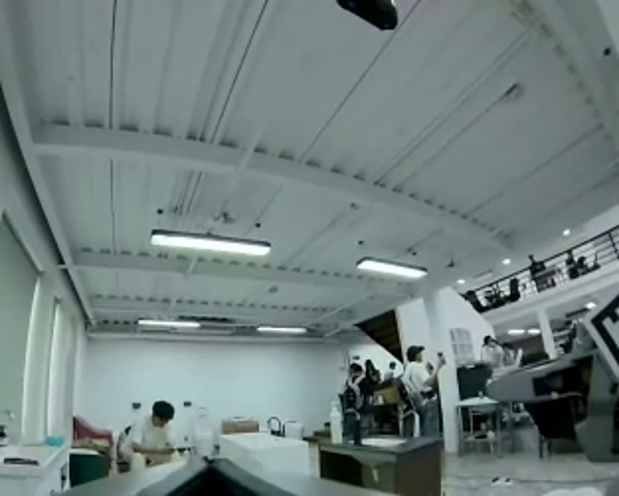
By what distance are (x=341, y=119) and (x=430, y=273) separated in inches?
148.72

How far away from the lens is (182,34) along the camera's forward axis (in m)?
1.465

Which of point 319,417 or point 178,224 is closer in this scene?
point 178,224

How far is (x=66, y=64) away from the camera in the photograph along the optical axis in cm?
131.0

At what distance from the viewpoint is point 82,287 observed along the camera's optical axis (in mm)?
3506

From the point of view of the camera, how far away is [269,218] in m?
3.283

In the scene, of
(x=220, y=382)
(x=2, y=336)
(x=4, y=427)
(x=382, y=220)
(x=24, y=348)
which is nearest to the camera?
(x=4, y=427)

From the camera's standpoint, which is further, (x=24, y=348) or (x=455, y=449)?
(x=455, y=449)

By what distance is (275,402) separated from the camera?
512.1 centimetres

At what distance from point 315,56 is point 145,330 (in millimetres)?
4772

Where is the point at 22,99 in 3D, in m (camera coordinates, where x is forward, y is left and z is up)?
(1.191, 1.559, 1.003)

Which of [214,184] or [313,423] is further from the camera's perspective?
[313,423]

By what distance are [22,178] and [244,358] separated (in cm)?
456.0

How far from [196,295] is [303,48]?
13.113ft

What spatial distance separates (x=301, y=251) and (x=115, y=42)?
125.32 inches

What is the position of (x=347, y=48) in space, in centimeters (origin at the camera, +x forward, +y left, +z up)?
(180.5, -28.9, 122.0)

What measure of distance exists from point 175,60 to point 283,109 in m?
0.806

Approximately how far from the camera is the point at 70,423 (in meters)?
2.931

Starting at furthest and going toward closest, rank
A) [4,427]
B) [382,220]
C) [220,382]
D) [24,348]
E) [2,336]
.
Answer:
[220,382] → [382,220] → [24,348] → [2,336] → [4,427]

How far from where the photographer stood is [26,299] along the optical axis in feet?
6.785

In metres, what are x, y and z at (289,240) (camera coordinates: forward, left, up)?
(3.775, 0.237, 0.101)

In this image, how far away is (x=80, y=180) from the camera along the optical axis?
6.898ft

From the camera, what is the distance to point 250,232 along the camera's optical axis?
3459mm
